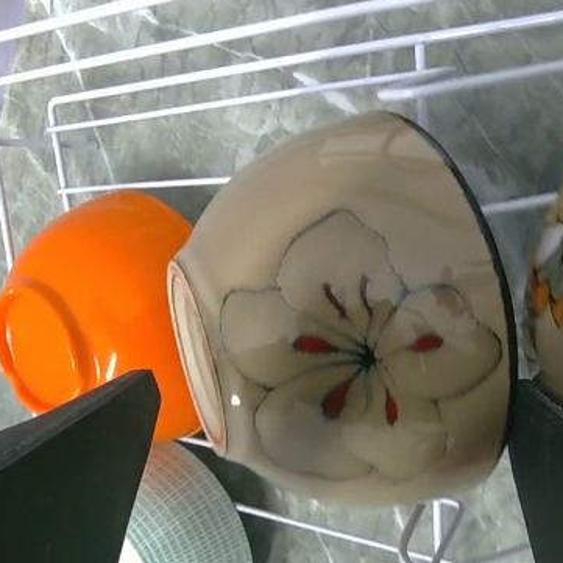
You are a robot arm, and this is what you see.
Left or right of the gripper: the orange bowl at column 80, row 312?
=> left
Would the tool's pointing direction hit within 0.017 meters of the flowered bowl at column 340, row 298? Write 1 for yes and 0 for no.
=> 0
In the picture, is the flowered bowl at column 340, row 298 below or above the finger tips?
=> above
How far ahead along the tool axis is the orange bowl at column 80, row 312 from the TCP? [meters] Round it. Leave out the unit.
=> 0.06
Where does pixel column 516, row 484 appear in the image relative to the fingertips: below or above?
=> below
